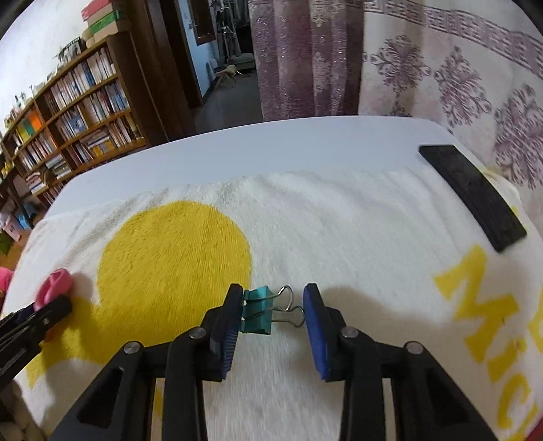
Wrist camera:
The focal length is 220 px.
<question>Give me the depth of the spot at 133,295. Roughly is fine.</question>
<answer>15 centimeters</answer>
<question>Which of the spot at 157,148 and the spot at 218,404 is the camera farther from?</question>
<answer>The spot at 157,148</answer>
<question>Give me the direct distance from the spot at 108,314 to the spot at 255,263. Roughly is fine.</question>
<answer>13 centimeters</answer>
<question>Give me the range from the camera to the spot at 112,355. Roughly is fine.</question>
<answer>11 centimeters</answer>
<question>How far away from the viewer does the spot at 108,314 sit? Roughly is fine.</question>
<answer>13 centimeters</answer>
<question>Please tell me the depth of the spot at 255,263 as seen from the camera. Roughly is fine.</question>
<answer>15 centimeters</answer>
<question>Please report the distance between the lens and the spot at 188,400. Roughly is fine.</question>
<answer>4 centimeters</answer>
<question>How much is the distance from the spot at 112,355 to the spot at 188,400? Roughly is fine.</question>
<answer>13 centimeters</answer>
